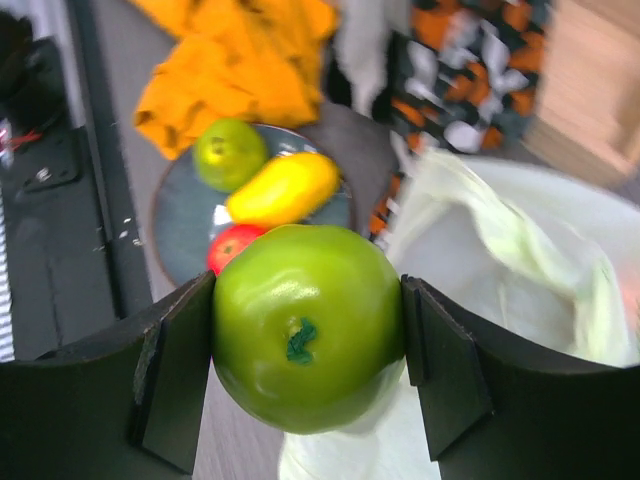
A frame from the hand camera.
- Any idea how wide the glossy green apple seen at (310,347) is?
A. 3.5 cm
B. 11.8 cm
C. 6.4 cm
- C.
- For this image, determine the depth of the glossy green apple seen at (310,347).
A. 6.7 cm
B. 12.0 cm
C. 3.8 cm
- B.
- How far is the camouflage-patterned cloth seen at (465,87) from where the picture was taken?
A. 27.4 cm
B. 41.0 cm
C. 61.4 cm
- B.
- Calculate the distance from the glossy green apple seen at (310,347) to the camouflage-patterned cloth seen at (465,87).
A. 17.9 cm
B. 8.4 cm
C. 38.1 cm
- C.
